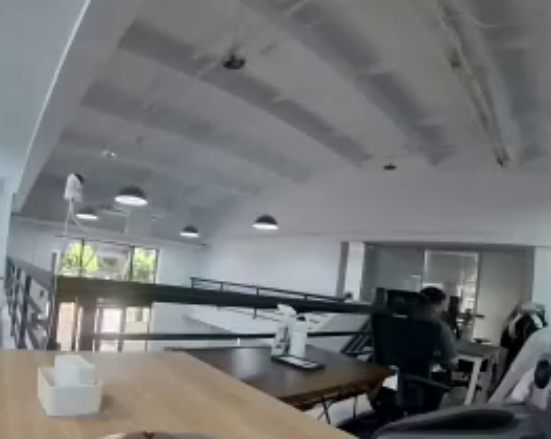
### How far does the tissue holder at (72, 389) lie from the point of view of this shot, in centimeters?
46 cm

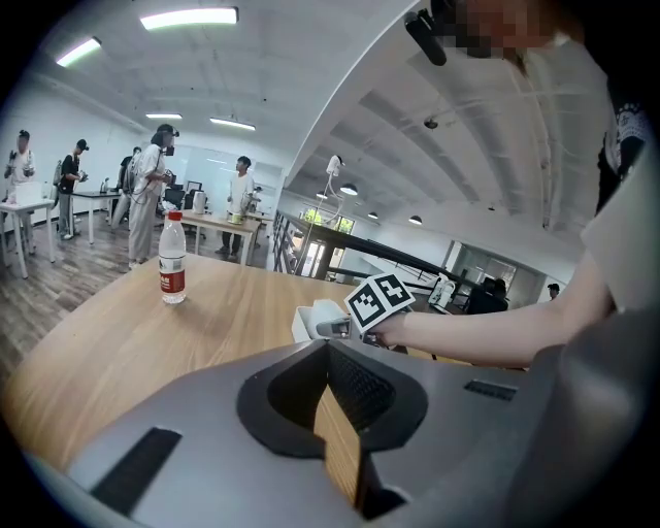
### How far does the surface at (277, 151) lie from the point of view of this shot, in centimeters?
400 cm

